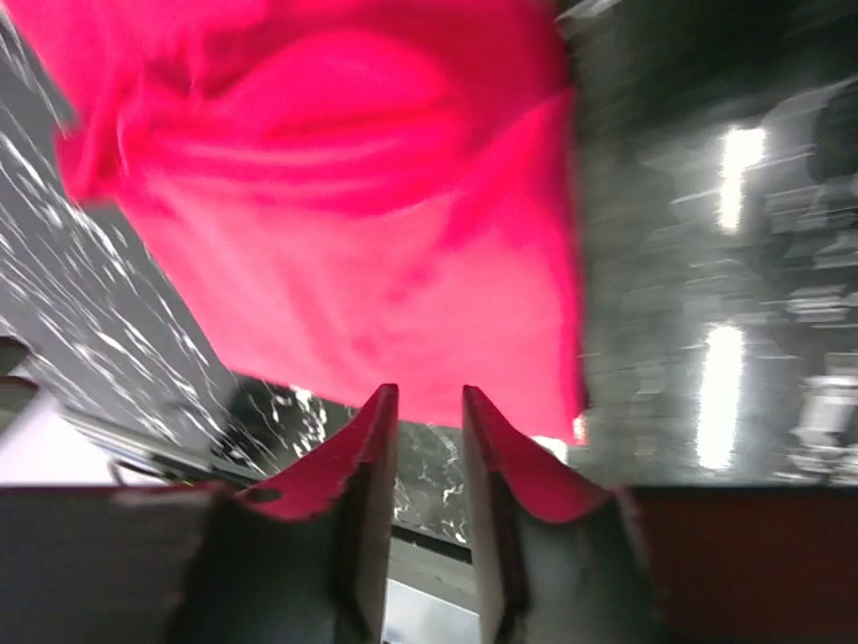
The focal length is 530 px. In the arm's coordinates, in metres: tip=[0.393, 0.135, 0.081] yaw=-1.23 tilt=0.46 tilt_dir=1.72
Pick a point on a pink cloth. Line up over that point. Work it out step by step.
Pink cloth: at (341, 171)
Where the gripper would land: (502, 273)
Offset right in the image ≈ -0.062 m
Offset up in the image ≈ 0.027 m
Image right, in the arm's axes = (cos(yaw), sin(yaw)) = (cos(-1.23), sin(-1.23)) = (0.334, -0.942)
Image up, in the arm's axes = (-sin(yaw), cos(yaw)) = (0.942, 0.334)
Move = offset right × image right + offset up × image up = -0.062 × (0.334, -0.942) + 0.027 × (0.942, 0.334) = (0.005, 0.067) m
Target = tip + move = (0.393, 0.135) + (0.005, 0.067) = (0.398, 0.202) m
Distance to move = √(0.005² + 0.067²) = 0.067 m
Lined up before moving (within 0.02 m)? 0.067 ≥ 0.02, so no
